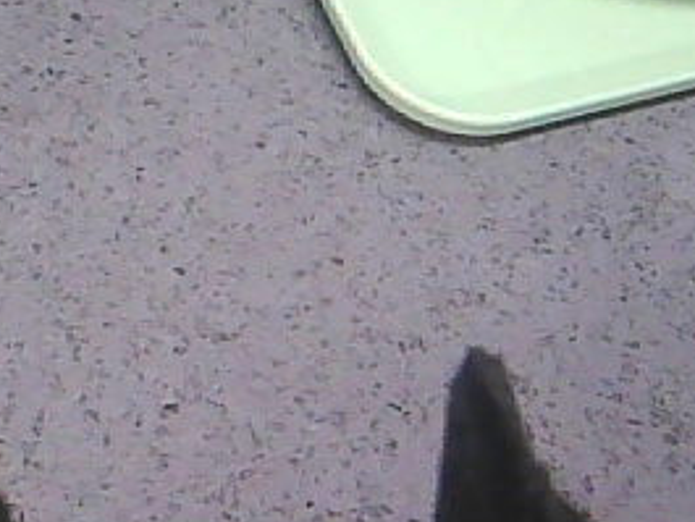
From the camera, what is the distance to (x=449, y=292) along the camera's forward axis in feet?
1.099

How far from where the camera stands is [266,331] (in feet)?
1.039

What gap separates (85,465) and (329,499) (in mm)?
56

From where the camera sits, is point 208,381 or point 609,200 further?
point 609,200

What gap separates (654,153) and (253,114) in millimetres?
117

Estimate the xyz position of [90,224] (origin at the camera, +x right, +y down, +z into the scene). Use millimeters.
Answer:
(-65, -9, 320)

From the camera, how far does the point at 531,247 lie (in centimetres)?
34.8

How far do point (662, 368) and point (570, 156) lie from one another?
0.067 metres

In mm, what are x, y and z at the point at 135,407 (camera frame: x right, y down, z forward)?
(-50, 34, 298)

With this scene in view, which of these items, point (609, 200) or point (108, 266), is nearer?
point (108, 266)

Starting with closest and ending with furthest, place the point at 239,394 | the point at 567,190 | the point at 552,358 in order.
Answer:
the point at 239,394, the point at 552,358, the point at 567,190

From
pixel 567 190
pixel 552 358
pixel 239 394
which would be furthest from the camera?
pixel 567 190

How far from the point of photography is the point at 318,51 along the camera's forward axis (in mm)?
367

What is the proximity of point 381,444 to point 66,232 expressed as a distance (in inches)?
3.69

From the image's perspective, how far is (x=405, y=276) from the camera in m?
0.334

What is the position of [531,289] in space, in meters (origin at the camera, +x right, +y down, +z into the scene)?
(0.048, 0.008, 0.341)

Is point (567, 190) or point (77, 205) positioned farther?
point (567, 190)

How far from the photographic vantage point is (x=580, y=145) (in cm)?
37.1

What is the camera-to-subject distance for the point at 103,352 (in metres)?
0.303

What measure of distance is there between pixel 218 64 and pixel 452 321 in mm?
98

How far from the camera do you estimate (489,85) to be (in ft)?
1.221

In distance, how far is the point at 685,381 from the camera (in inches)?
13.28
